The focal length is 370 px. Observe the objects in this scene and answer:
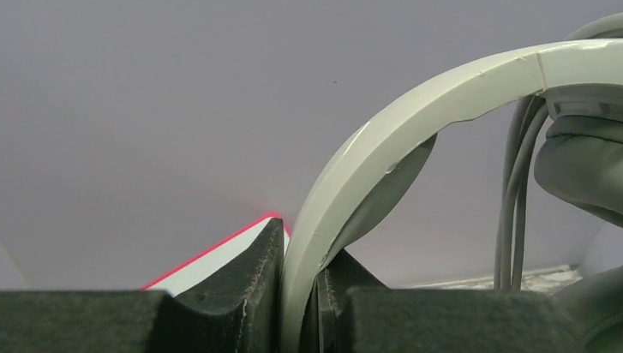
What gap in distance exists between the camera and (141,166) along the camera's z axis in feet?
1.935

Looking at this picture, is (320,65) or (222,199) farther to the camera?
(222,199)

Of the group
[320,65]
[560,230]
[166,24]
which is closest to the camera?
[166,24]

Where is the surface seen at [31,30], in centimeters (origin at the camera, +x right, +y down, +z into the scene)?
(-35.2, -18.4, 47.0)

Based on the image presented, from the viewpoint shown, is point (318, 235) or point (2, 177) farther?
point (2, 177)

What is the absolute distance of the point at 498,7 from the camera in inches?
20.59

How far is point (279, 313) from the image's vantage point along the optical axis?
97mm

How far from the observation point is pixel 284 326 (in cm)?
9.5

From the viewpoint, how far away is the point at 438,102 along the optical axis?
0.083 meters

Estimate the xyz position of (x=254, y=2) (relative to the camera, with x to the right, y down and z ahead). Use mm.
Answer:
(-75, -227, 486)

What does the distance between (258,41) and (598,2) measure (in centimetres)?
50.2

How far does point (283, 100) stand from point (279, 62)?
0.057 metres

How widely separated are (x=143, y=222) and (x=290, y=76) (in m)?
0.363

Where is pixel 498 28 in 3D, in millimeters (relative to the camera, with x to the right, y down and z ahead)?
(276, -218, 539)

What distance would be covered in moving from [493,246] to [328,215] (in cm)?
83.8

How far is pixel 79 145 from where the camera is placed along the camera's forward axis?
55.8cm

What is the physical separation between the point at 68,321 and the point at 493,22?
62.5 centimetres

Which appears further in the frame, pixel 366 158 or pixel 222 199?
pixel 222 199

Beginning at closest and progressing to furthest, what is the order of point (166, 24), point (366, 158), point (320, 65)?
point (366, 158), point (166, 24), point (320, 65)

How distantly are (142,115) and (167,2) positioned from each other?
16.3cm

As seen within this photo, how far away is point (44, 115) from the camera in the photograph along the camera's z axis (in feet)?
1.730

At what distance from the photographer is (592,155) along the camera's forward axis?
0.103m

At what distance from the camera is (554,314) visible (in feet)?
0.108
